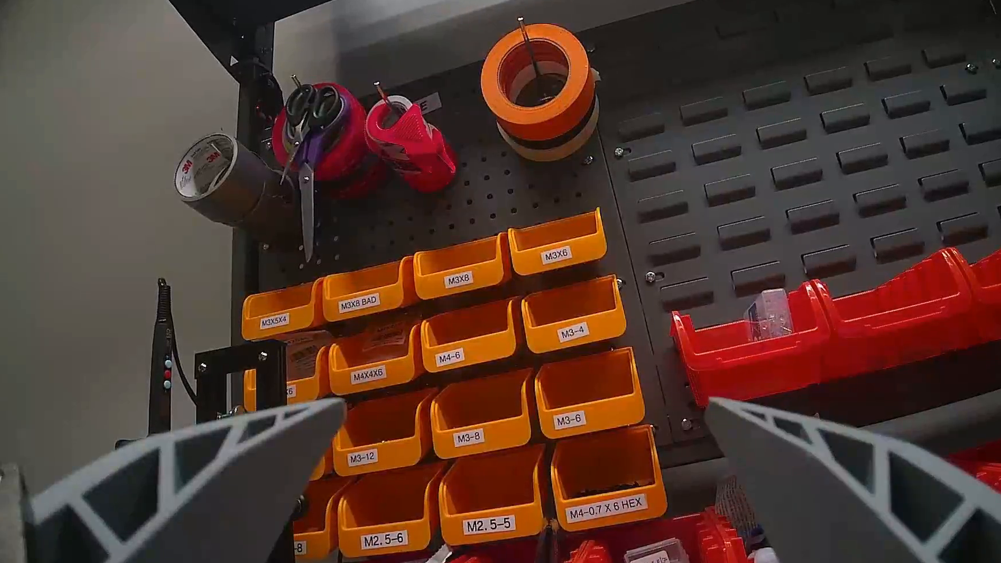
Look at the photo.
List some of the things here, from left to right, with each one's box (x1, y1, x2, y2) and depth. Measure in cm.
1. gray tape roll: [174, 133, 299, 243]; 56.3 cm
2. scissors: [283, 76, 346, 262]; 59.7 cm
3. orange tape roll: [481, 24, 599, 162]; 60.9 cm
4. red plastic bin: [672, 282, 831, 407]; 39.2 cm
5. clear plastic bag: [746, 288, 793, 340]; 41.8 cm
6. red plastic bin: [809, 249, 974, 379]; 36.7 cm

